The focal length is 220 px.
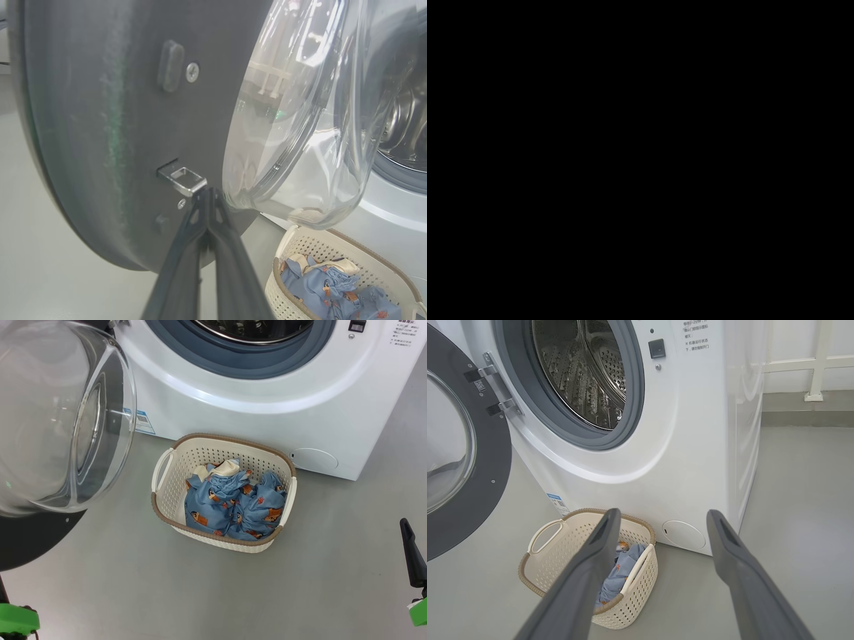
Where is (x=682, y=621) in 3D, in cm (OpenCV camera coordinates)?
(8.0, 27.5, 42.2)

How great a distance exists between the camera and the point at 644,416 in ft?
1.185

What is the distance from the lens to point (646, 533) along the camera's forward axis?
484 mm

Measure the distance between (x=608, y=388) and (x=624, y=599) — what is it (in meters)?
0.523

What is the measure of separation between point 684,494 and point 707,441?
12.6 cm

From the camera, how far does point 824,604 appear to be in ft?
1.209

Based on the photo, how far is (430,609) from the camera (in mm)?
618

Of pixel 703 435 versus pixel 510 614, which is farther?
pixel 510 614

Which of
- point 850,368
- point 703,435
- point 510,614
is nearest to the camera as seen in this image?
point 703,435

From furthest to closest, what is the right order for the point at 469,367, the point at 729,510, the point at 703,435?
the point at 469,367
the point at 729,510
the point at 703,435

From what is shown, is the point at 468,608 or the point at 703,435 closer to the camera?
the point at 703,435

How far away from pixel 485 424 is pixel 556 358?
0.726 ft

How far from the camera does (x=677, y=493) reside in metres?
0.412

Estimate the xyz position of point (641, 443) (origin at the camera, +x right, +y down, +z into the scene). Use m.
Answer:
(0.002, -0.067, 0.400)

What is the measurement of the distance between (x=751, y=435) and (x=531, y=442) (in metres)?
0.516

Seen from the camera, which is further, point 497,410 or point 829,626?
point 497,410

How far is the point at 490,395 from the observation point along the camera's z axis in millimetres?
470

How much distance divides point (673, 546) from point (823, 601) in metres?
0.309

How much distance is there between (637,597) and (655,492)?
19.7 centimetres

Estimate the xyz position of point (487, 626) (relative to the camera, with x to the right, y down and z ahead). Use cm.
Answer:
(-36.5, 34.7, 53.4)

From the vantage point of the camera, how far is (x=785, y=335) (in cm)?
80.3

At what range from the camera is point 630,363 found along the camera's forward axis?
31.3 cm

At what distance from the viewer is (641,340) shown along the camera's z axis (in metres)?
0.288
